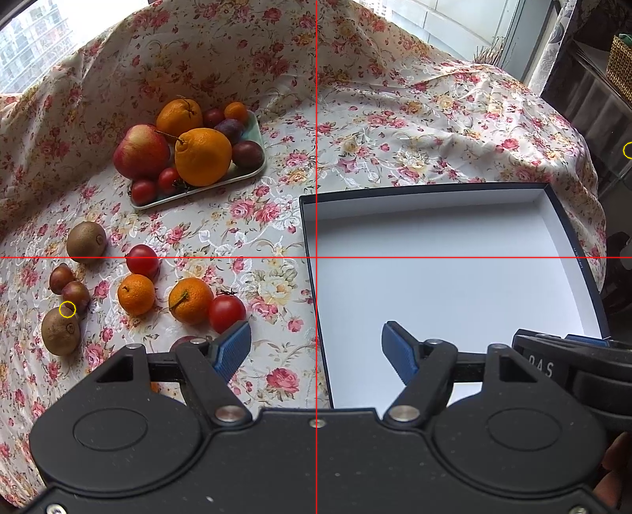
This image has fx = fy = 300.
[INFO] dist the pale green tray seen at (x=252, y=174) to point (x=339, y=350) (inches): 8.4
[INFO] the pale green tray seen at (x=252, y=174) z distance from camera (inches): 12.7
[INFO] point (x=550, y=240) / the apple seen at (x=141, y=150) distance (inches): 20.1
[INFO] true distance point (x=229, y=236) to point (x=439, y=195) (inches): 8.8
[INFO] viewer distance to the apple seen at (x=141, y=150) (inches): 11.1
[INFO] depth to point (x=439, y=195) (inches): 11.2
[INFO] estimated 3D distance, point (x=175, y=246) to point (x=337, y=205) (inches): 6.9
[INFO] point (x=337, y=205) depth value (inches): 11.1
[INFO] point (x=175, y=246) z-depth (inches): 11.4
